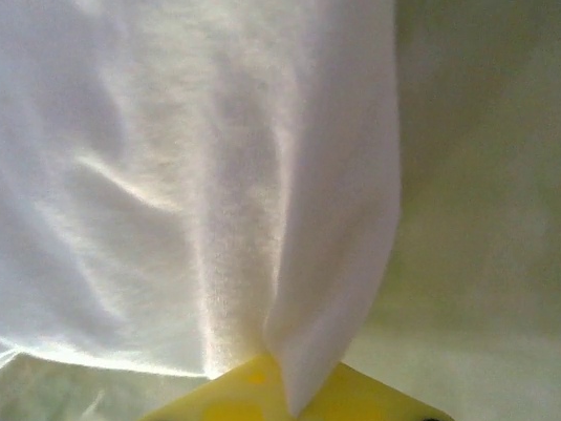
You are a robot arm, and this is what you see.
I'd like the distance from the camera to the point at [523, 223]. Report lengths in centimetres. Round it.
7cm

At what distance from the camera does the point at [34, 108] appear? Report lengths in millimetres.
102mm

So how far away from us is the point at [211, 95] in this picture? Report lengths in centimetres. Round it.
8cm

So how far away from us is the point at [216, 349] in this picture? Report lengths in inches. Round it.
4in

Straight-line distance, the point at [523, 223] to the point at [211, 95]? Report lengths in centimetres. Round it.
6cm

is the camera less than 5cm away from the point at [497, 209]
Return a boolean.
false

